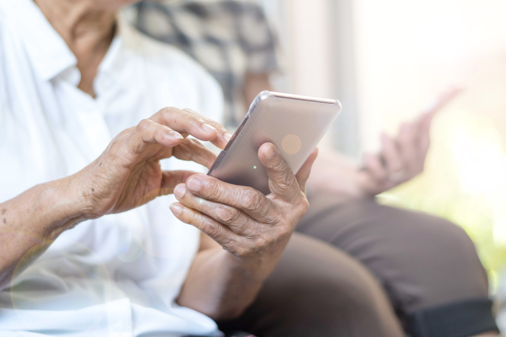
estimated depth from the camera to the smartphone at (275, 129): 40.9 centimetres
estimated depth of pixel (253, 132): 40.1 centimetres
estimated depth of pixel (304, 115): 40.9 centimetres
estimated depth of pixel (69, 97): 58.0 centimetres
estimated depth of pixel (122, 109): 60.9 centimetres
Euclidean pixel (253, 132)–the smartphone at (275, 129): 2.1 centimetres
